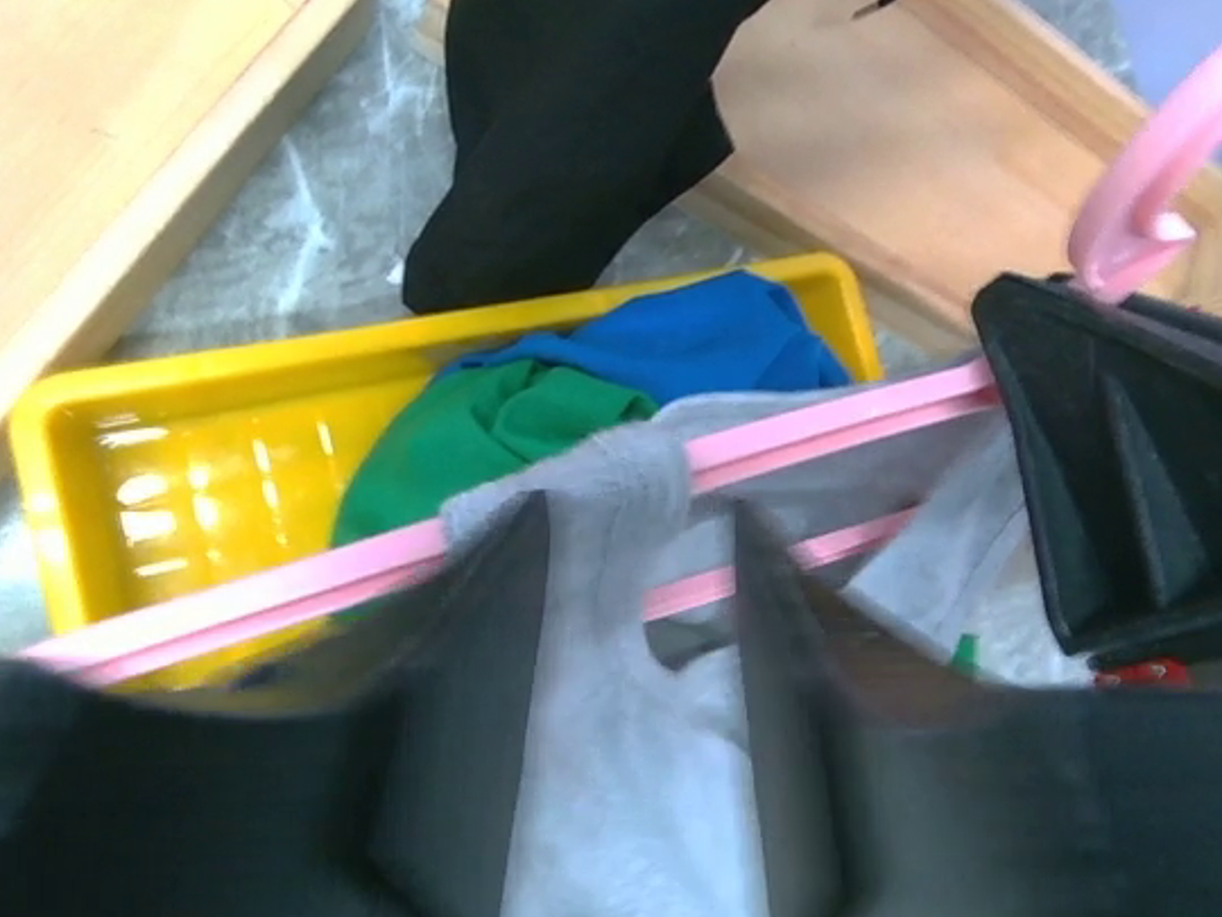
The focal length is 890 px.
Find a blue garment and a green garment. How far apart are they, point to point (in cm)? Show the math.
Blue garment: at (732, 333), depth ≈ 39.3 cm
Green garment: at (480, 424), depth ≈ 36.4 cm
Gap across the image ≈ 11.2 cm
Depth gap = 39.3 - 36.4 = 2.9 cm
Distance = √(gap across the image² + depth gap²) = √(11.2² + 2.9²) = 11.6 cm
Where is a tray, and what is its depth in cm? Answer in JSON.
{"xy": [159, 12], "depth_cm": 39.4}
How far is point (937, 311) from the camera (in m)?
0.503
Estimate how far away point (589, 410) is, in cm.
35.8
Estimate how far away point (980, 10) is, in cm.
57.7
